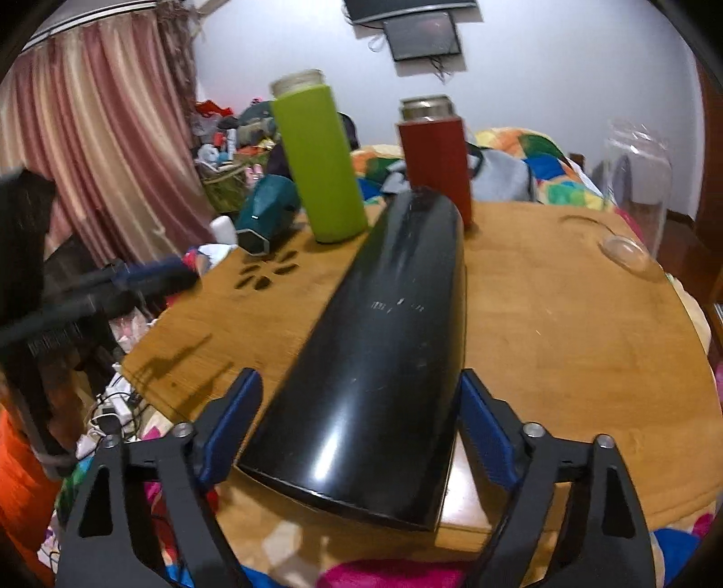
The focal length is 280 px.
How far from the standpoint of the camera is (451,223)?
0.164m

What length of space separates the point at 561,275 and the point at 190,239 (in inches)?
76.93

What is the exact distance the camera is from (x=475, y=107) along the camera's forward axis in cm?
125.2

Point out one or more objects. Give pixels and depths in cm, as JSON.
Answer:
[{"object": "wooden table", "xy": [565, 326], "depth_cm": 13.5}, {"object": "long black cup", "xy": [384, 344], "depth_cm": 9.7}]

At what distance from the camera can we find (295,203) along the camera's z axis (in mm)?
332

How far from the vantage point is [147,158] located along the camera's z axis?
124.1 cm

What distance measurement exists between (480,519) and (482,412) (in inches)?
1.87

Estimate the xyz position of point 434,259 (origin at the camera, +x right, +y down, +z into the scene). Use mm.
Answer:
(39, -20, 134)

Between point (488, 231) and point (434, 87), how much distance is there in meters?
1.597

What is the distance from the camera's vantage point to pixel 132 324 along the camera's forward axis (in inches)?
22.51

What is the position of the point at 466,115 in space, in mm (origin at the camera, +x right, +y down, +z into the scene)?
(665, -1107, 1306)

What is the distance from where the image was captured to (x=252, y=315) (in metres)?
0.223

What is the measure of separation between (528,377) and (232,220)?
2.078 meters

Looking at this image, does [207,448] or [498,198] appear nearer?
[207,448]

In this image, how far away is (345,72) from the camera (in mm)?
1327

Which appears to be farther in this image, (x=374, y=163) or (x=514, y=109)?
(x=514, y=109)

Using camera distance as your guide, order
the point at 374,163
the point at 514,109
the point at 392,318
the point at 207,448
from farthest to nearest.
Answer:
the point at 514,109 > the point at 374,163 > the point at 392,318 > the point at 207,448

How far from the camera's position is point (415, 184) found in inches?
9.24
